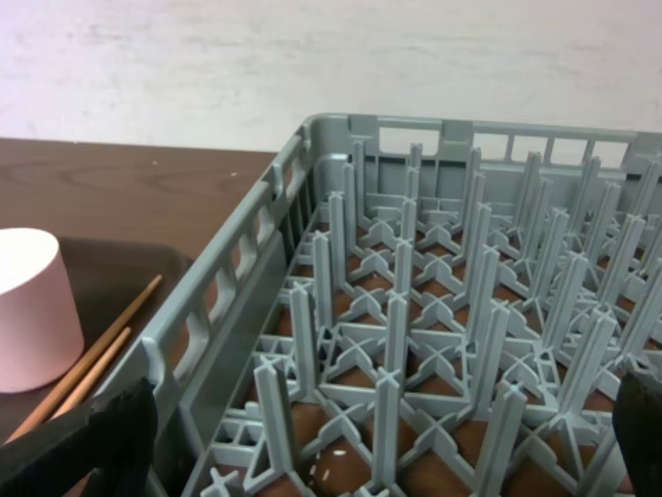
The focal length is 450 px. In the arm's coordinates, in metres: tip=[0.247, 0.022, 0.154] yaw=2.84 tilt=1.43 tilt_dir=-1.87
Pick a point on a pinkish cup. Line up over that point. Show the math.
Pinkish cup: at (14, 338)
Where the gripper would land: below the picture
Offset right in the picture ≈ -0.214 m
Offset up in the picture ≈ 0.125 m
Picture right, in the arm's axes = (cos(yaw), sin(yaw)) = (cos(2.84), sin(2.84)) = (-0.955, 0.297)
Picture up, in the arm's axes = (-sin(yaw), cos(yaw)) = (-0.297, -0.955)
Move = offset right × picture right + offset up × picture up = -0.214 × (-0.955, 0.297) + 0.125 × (-0.297, -0.955) = (0.167, -0.183) m
Target = tip + move = (0.247, 0.022) + (0.167, -0.183) = (0.414, -0.161) m
Length of the move = √(0.167² + (-0.183)²) = 0.248 m
Lined up to begin with (within 0.02 m)? 0.248 ≥ 0.02, so no
